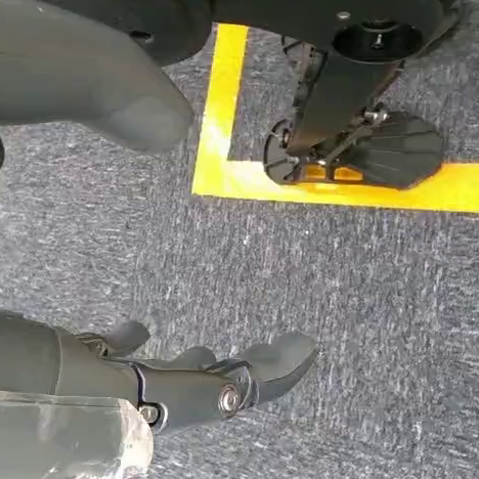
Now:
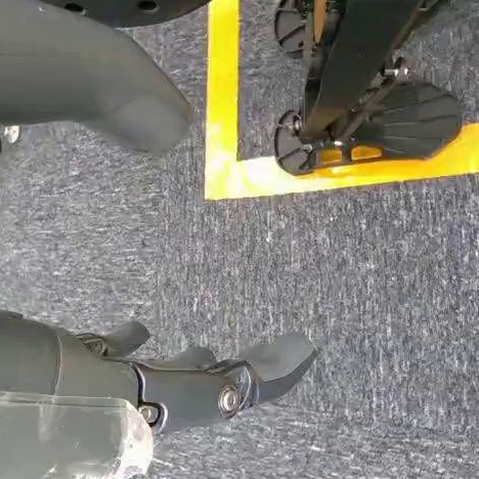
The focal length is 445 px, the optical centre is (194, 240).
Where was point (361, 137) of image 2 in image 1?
[346, 159]
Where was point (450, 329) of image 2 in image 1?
[398, 354]
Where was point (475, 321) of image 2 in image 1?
[422, 351]
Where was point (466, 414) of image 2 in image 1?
[398, 434]
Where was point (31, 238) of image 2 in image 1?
[21, 203]
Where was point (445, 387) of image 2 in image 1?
[385, 407]
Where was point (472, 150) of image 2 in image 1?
[447, 189]
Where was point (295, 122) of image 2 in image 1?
[285, 134]
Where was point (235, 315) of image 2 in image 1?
[204, 309]
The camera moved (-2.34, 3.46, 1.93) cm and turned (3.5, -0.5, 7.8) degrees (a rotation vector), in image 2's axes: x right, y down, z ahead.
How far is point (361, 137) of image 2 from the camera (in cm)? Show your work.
Match in image 1: (346, 159)
Lens distortion: small
With the camera's turn undone = (346, 159) rotated by (-3.5, 0.5, -7.8) degrees = (338, 167)
Disparity in y = 167 - 137 = 30 px
Pixels from centre = 167 - 240 = -73 px
Depth = (focal length · move down - pixels from centre · move ahead) / disparity = (445 · 3.46 - (-73) · 1.93) / 30 = (1539.7 - (-140.89)) / 30 = 1680.59 / 30 = 56.0 cm
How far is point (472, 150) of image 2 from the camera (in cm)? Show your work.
Match in image 1: (447, 189)
Lens distortion: small
With the camera's turn undone = (447, 189) rotated by (-3.5, 0.5, -7.8) degrees = (443, 182)
Disparity in y = 182 - 150 = 32 px
Pixels from centre = 182 - 240 = -58 px
Depth = (focal length · move down - pixels from centre · move ahead) / disparity = (445 · 3.46 - (-58) · 1.93) / 32 = (1539.7 - (-111.94)) / 32 = 1651.64 / 32 = 51.6 cm
